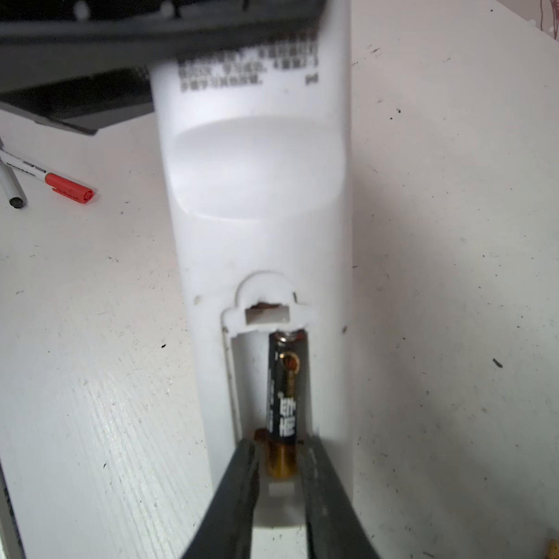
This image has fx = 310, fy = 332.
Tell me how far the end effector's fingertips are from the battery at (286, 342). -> About 3.4 centimetres.
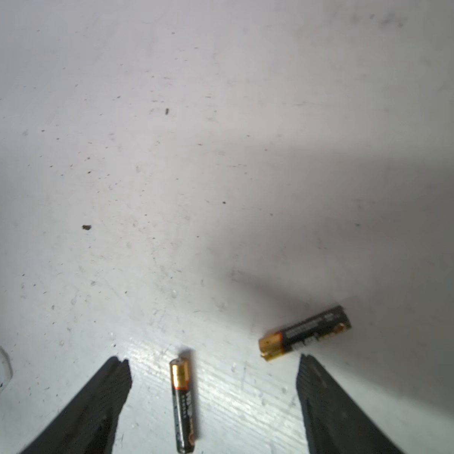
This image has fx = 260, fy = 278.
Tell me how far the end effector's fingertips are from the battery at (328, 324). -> About 6.0 centimetres.
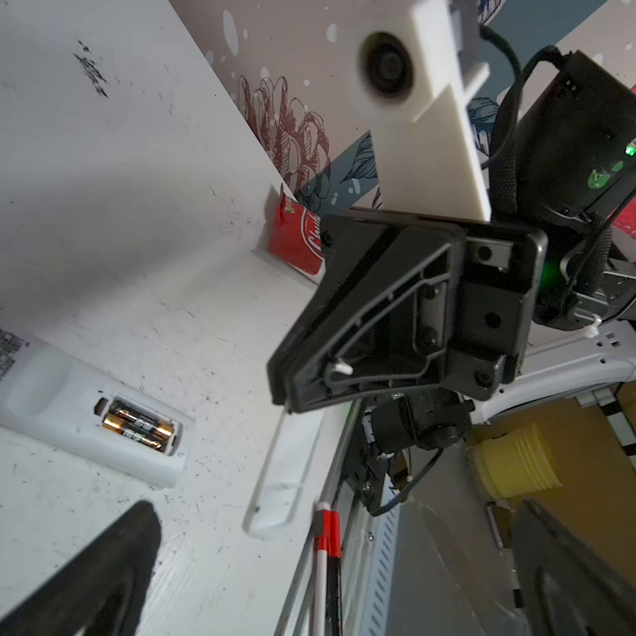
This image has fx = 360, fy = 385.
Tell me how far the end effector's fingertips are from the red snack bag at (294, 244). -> About 43.6 centimetres.
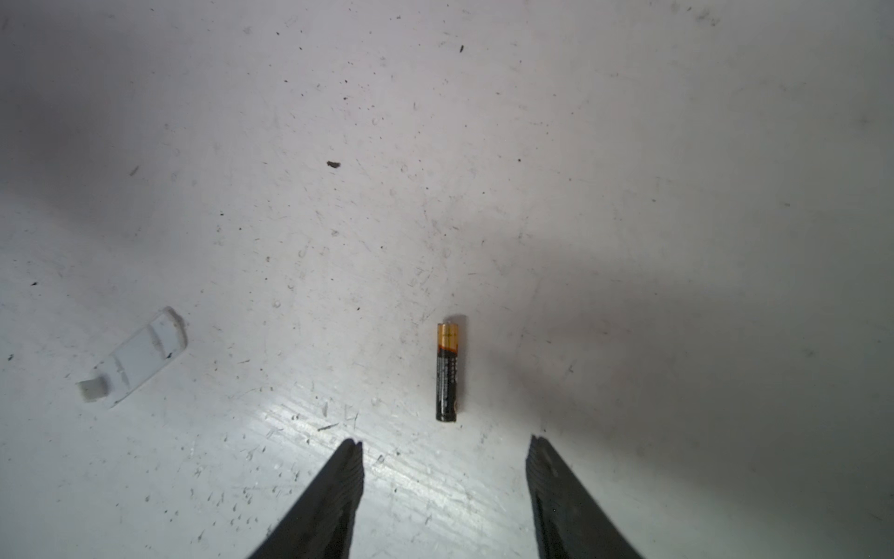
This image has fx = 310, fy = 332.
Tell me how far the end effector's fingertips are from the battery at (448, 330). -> About 6.2 centimetres.
